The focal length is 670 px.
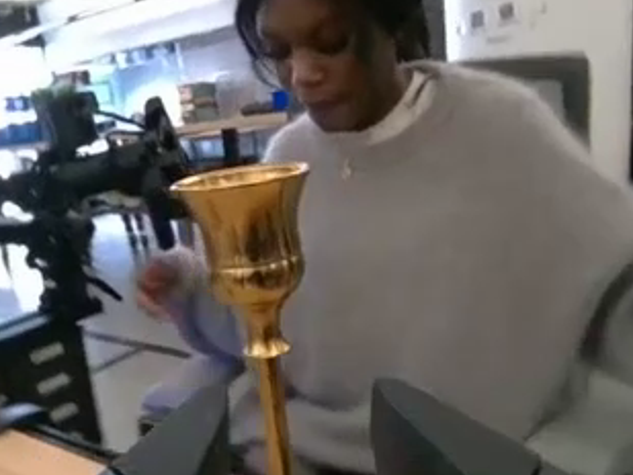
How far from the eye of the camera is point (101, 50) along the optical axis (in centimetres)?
420.7

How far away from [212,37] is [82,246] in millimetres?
3560

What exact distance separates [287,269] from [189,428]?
0.226 feet

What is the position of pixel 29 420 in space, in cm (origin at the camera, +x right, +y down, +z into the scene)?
(-26.6, 17.0, 57.7)

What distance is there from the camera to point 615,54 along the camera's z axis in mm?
1997

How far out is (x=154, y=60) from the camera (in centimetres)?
420.8

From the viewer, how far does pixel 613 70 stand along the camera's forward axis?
200.3 centimetres

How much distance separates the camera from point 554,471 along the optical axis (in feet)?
0.242

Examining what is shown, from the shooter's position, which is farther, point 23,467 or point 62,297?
point 62,297

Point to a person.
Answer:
(496,263)

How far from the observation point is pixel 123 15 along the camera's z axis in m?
4.155

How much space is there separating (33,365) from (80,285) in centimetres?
13.0

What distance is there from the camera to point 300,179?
0.149m

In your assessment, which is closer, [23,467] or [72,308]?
[23,467]

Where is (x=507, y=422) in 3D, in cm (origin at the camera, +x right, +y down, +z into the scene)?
(14.9, 14.8, 53.8)

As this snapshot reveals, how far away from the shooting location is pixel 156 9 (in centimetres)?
414.7
